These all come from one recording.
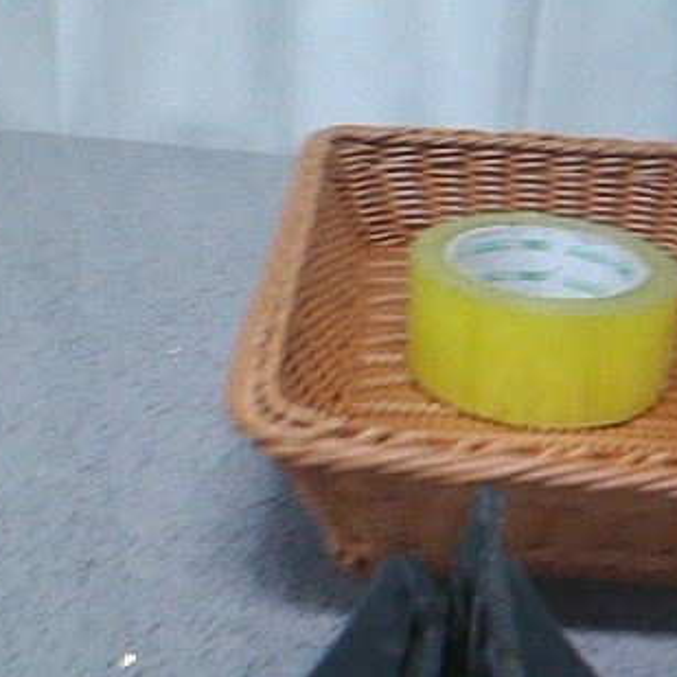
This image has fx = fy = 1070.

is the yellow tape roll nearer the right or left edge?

right

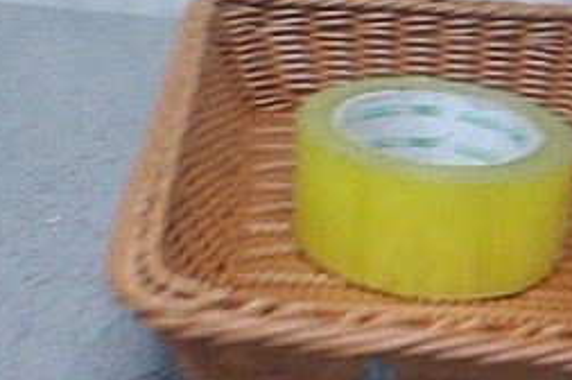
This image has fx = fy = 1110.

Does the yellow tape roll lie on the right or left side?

right

